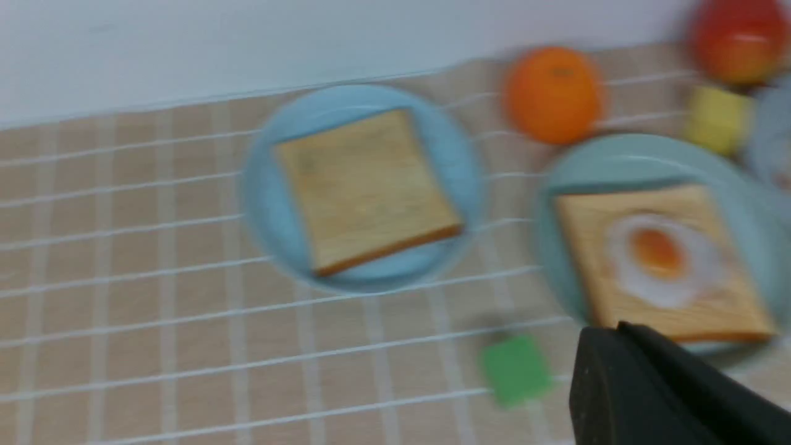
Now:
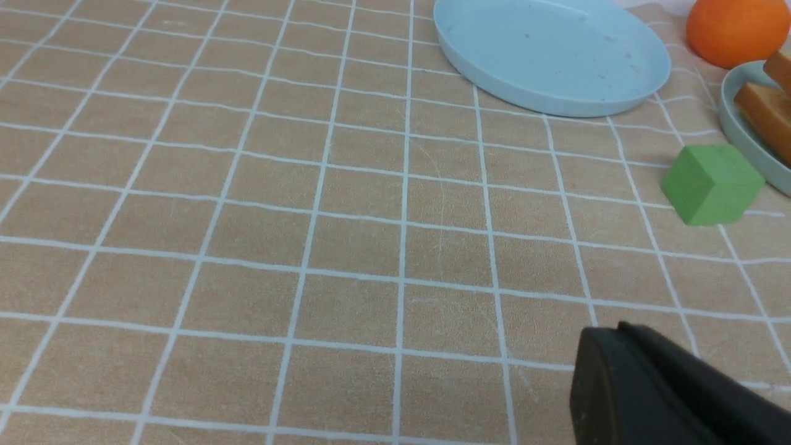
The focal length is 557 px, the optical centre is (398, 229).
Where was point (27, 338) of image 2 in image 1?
out of view
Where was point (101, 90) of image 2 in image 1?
out of view
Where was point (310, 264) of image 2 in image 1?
out of view
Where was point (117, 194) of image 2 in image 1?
out of view
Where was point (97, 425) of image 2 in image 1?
out of view
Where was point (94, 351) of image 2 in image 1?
out of view
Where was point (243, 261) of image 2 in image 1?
out of view
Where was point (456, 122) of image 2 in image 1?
[288, 332]
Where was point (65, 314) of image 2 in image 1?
out of view
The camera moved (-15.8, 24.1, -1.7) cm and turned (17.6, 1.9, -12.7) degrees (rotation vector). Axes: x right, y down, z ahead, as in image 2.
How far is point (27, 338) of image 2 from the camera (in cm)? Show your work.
In image 1: out of view, so can't triangulate
Depth ~ 22.8 cm
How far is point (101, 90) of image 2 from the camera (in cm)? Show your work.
In image 1: out of view, so can't triangulate
Depth ~ 34.0 cm
